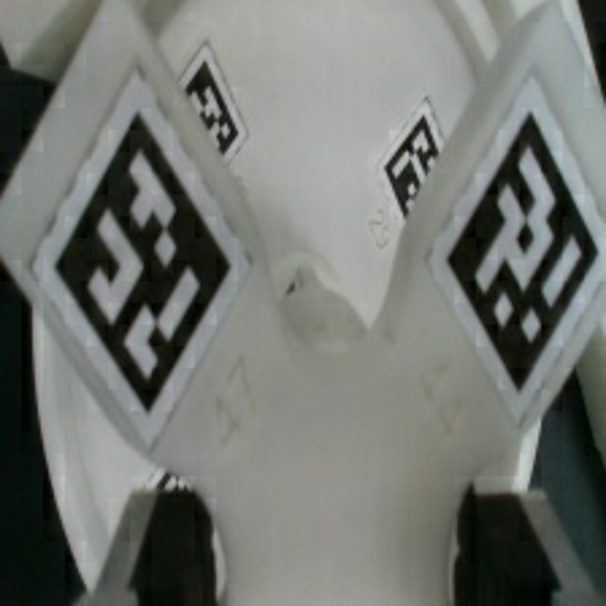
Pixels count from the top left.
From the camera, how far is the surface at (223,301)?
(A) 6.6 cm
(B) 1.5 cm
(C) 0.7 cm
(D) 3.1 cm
A

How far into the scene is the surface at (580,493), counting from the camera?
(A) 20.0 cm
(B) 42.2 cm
A

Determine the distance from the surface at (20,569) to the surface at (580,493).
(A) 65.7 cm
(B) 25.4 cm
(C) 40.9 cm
B

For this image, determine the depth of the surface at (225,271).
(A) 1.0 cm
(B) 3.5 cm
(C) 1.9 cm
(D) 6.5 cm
D

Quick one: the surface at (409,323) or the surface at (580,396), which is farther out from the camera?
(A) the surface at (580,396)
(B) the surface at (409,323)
A

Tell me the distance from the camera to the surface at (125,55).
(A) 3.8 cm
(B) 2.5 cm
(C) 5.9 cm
C

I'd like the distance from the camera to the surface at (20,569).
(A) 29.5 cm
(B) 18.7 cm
B

